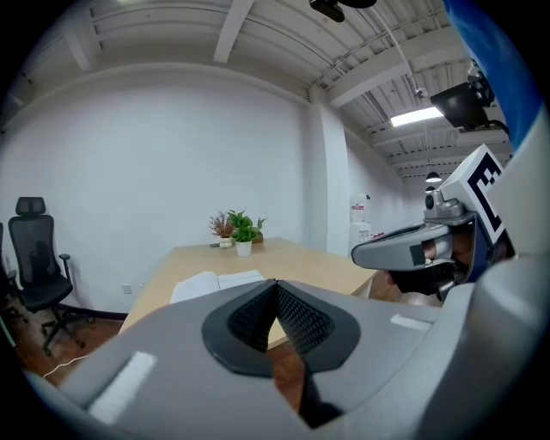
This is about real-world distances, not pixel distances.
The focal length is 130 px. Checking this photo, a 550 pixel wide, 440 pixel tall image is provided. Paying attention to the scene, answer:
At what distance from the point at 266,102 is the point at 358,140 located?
2.214 meters

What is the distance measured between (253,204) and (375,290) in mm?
1930

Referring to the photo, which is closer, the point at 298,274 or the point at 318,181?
the point at 298,274

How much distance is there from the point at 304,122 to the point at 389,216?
4.001 m

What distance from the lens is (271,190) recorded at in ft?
4.437

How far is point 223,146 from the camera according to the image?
108.3 centimetres

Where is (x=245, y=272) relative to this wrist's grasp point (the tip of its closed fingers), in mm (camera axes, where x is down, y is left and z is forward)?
(192, 131, 425)

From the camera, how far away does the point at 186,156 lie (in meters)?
0.935

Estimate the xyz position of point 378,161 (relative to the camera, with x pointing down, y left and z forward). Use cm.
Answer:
(-159.0, -302.6, 293.9)

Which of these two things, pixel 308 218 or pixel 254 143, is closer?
pixel 254 143

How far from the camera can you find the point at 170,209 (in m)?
0.895

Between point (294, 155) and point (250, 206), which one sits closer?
point (250, 206)

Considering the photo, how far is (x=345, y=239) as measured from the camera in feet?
5.407

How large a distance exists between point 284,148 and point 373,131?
2.767m

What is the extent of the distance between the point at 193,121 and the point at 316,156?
145.0cm

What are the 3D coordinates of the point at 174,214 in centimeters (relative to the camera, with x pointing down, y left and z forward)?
(-2.3, 81.5, 90.9)

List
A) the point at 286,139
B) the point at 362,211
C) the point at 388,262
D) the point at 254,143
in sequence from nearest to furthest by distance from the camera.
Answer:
1. the point at 388,262
2. the point at 254,143
3. the point at 286,139
4. the point at 362,211

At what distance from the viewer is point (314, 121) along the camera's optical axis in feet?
4.935

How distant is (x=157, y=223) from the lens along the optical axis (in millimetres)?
842

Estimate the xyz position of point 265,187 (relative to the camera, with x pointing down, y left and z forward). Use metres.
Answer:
(-0.307, 0.076, 1.321)

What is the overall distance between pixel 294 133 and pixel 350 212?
4.841 ft

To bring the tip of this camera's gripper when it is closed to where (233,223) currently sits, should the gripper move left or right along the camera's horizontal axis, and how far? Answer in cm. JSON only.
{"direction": "left", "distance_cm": 24.6}

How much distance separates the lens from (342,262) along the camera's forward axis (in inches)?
24.99

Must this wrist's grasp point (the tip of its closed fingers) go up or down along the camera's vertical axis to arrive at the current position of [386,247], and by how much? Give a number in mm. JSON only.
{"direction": "up", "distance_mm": 25}

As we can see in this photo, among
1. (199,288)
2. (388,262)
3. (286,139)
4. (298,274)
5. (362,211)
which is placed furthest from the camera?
(362,211)

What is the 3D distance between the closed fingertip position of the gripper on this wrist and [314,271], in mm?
525

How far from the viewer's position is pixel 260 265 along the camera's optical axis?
2.129 ft
